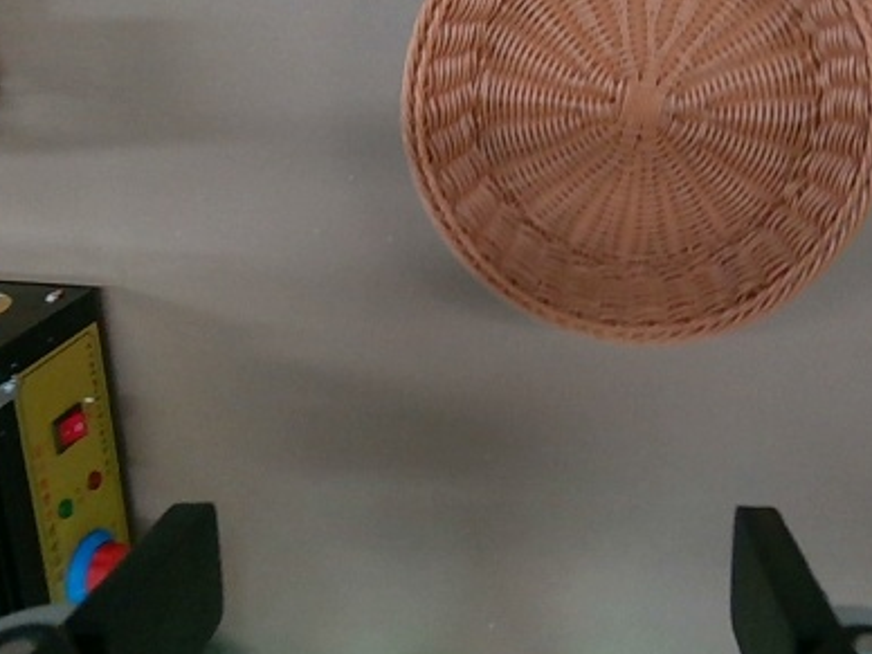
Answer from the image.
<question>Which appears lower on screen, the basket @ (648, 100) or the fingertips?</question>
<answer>the fingertips</answer>
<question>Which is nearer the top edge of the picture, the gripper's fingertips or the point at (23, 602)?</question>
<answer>the gripper's fingertips</answer>
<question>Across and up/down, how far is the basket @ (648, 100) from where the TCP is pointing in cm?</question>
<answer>right: 7.9 centimeters, then up: 7.5 centimeters</answer>
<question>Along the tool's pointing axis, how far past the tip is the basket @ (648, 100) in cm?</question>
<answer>41.1 centimeters</answer>
